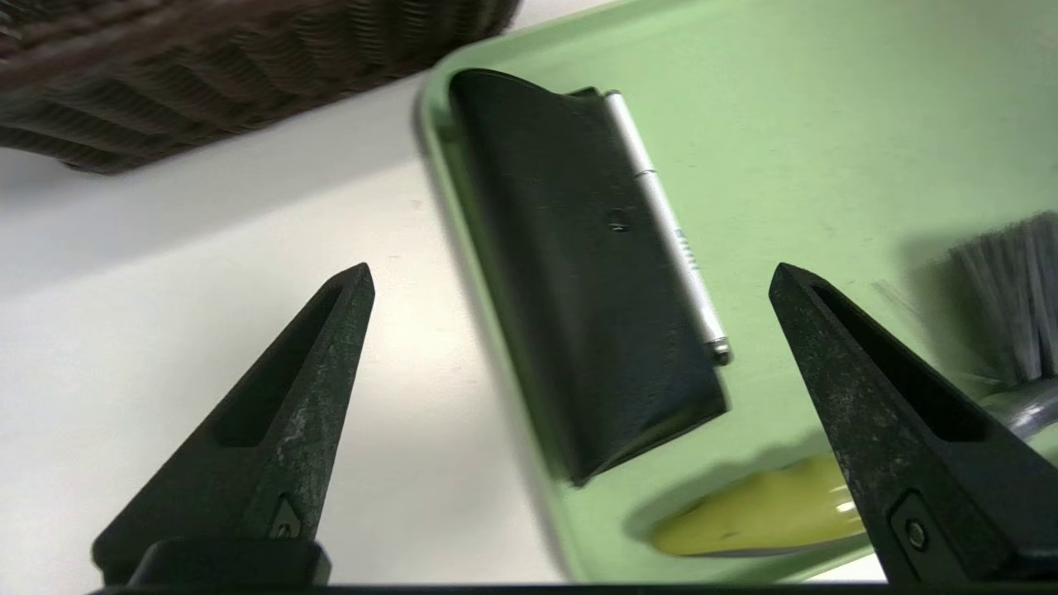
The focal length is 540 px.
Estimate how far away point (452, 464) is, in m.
0.221
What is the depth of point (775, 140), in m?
0.256
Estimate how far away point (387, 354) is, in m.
0.236
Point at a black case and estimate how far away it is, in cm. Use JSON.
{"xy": [579, 273], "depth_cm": 20.1}
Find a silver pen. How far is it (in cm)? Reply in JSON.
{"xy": [669, 231], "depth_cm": 23.0}
